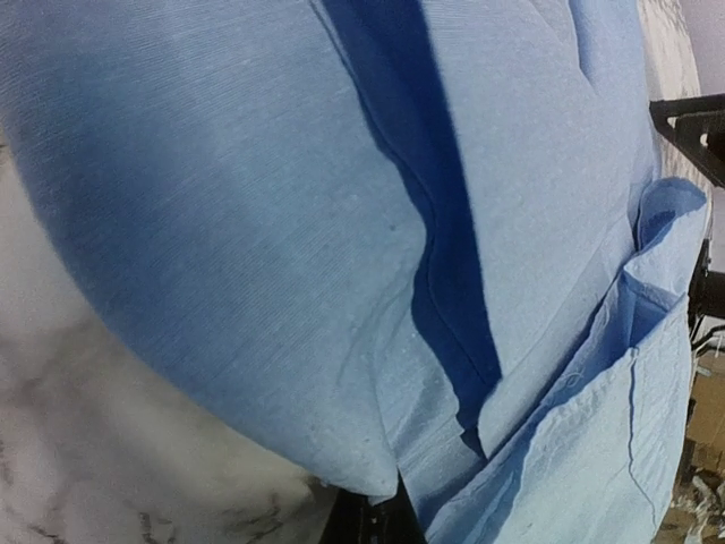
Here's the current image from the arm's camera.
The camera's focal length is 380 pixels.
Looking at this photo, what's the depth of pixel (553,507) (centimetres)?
Seen from the camera, pixel (553,507) lies at a depth of 14.6 centimetres.
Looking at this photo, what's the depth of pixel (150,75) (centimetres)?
Seen from the camera, pixel (150,75) lies at a depth of 5.2 centimetres.
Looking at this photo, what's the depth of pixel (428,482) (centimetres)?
Seen from the camera, pixel (428,482) lies at a depth of 10.8 centimetres.
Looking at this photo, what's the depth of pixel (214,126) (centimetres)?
Seen from the camera, pixel (214,126) lies at a depth of 6.2 centimetres.
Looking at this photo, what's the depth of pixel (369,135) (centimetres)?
Seen from the camera, pixel (369,135) lies at a depth of 8.2 centimetres.
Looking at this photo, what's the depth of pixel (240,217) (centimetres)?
Seen from the camera, pixel (240,217) lies at a depth of 6.7 centimetres.
